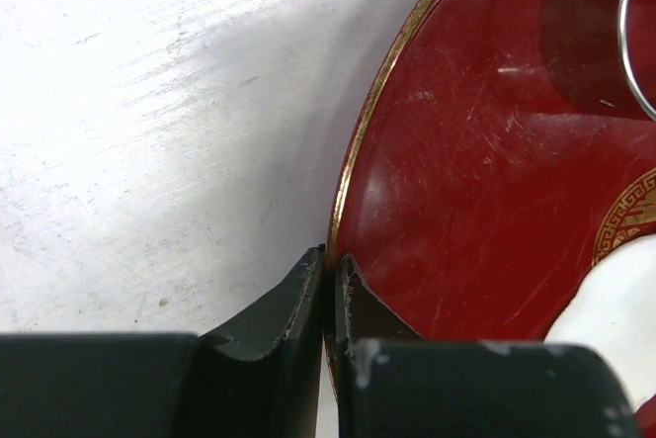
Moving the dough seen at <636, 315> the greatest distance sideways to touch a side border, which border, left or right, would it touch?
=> Left.
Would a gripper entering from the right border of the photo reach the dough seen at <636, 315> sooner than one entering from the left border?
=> Yes.
